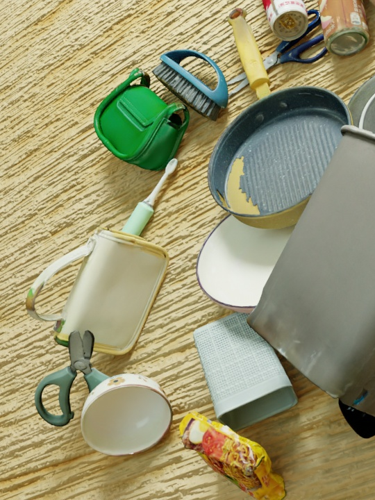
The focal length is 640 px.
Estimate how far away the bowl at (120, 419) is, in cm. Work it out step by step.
Edges: (81, 414), (172, 414)
True size across the line of sight ≈ 11.8 cm
Size in the image = 172 - 81 = 91 px
Distance = focal length · true size / size in the image = 640 · 11.8 / 91 = 83.0 cm
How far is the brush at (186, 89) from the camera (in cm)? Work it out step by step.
Edges: (160, 56), (226, 106)
True size across the line of sight ≈ 11.9 cm
Size in the image = √((226 - 160)² + (106 - 56)²) = 83 px
Distance = focal length · true size / size in the image = 640 · 11.9 / 83 = 91.8 cm
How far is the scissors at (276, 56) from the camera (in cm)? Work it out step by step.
Edges: (230, 96), (319, 18)
True size across the line of sight ≈ 16.6 cm
Size in the image = √((319 - 230)² + (96 - 18)²) = 118 px
Distance = focal length · true size / size in the image = 640 · 16.6 / 118 = 90.0 cm
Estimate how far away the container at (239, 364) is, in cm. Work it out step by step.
Edges: (217, 320), (261, 421)
True size across the line of sight ≈ 13.0 cm
Size in the image = √((261 - 217)² + (421 - 320)²) = 110 px
Distance = focal length · true size / size in the image = 640 · 13.0 / 110 = 75.6 cm
